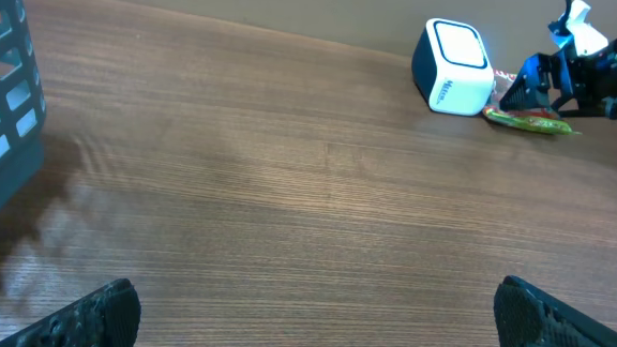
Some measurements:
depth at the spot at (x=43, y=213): 257 mm
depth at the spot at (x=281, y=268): 261 mm
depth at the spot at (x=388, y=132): 422 mm
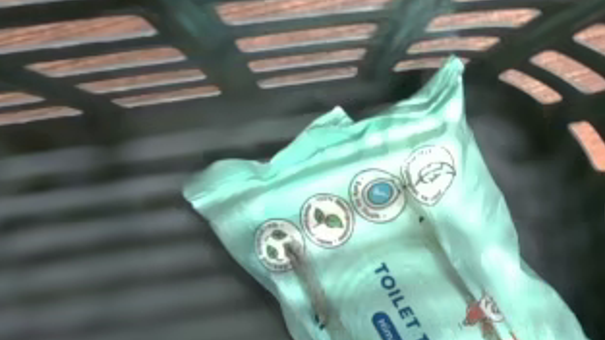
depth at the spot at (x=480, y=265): 163 mm
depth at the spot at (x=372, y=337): 169 mm
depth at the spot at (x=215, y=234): 194 mm
